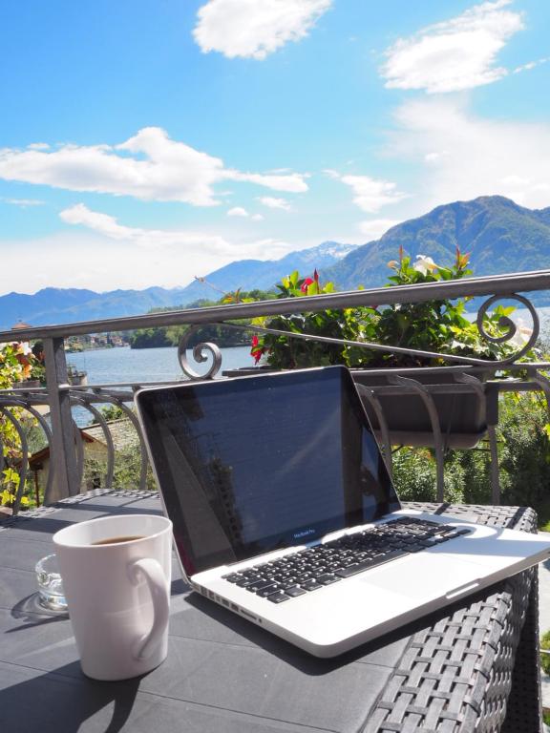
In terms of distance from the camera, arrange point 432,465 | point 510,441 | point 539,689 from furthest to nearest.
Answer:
point 510,441 > point 432,465 > point 539,689

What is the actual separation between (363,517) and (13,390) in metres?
1.78

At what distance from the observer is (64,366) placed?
204 centimetres

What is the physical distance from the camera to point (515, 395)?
7.82ft

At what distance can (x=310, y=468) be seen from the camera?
3.10ft

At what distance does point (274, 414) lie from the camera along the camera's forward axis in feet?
3.12

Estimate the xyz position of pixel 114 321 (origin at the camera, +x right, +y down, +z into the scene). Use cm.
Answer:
(-55, -15, 198)

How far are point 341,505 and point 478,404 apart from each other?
1085 millimetres

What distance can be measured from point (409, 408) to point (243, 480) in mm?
1244

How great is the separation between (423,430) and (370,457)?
108 centimetres

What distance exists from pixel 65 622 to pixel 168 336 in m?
2.32

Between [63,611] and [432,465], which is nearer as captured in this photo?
[63,611]

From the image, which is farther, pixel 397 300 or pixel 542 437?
pixel 542 437

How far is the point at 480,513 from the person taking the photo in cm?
111

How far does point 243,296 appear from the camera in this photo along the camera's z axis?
3436mm

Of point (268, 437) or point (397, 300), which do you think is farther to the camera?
point (397, 300)

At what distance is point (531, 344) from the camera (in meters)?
1.39

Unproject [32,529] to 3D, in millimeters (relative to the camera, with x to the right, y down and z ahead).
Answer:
(-495, 333, 1188)

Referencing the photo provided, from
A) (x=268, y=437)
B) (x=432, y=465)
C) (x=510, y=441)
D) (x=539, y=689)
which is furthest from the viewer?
(x=510, y=441)

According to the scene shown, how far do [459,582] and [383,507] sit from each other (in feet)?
0.97

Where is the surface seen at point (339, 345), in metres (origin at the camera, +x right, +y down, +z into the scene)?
(0.30, -0.10, 2.71)

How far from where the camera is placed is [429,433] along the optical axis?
2.02 meters

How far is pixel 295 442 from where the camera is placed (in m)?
0.95
